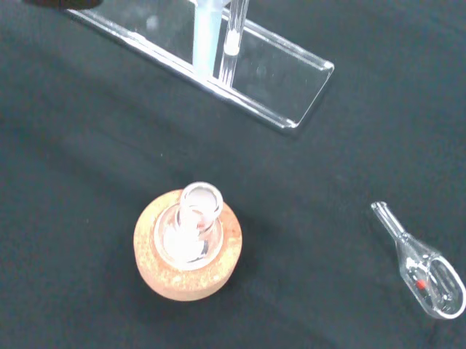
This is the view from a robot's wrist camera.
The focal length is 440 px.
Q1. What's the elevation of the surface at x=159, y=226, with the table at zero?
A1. 34 mm.

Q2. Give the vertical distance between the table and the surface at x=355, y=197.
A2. 0 mm.

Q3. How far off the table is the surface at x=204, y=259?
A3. 32 mm.

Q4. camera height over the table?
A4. 336 mm.

